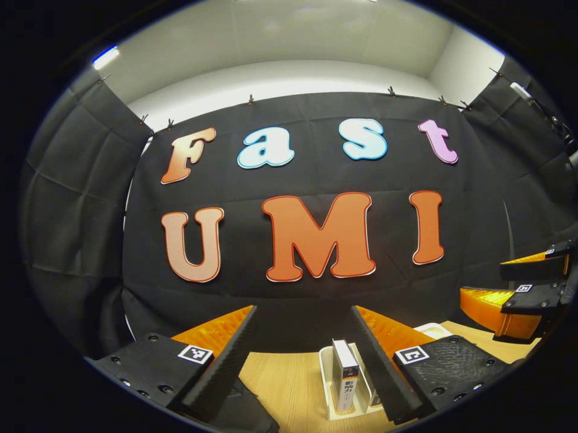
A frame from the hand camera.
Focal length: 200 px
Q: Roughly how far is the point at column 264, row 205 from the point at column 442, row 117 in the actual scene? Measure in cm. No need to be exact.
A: 107 centimeters
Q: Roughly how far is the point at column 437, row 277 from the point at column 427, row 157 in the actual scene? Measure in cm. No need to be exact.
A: 58 centimeters
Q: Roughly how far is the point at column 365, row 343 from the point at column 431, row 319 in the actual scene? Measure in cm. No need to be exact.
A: 86 centimeters
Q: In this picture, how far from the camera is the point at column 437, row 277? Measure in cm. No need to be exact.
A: 56 centimeters
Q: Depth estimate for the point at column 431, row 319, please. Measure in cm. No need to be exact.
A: 56 centimeters
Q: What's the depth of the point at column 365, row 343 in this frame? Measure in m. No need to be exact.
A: 0.09 meters
